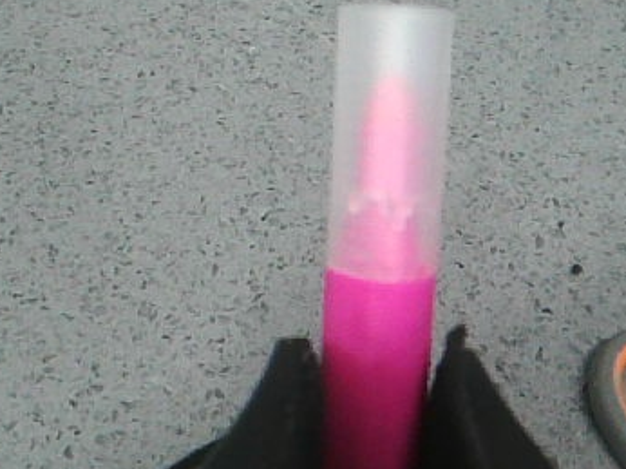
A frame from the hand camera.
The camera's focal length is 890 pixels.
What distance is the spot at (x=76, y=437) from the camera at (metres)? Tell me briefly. Maybe 0.236 meters.
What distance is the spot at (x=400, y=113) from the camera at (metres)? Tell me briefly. Maybe 0.097 meters.
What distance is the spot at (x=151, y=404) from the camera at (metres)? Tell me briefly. Maybe 0.241 meters.
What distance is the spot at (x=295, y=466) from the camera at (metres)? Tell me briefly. Maybe 0.086 meters.
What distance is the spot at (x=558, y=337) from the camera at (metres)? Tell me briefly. Maybe 0.248 meters.
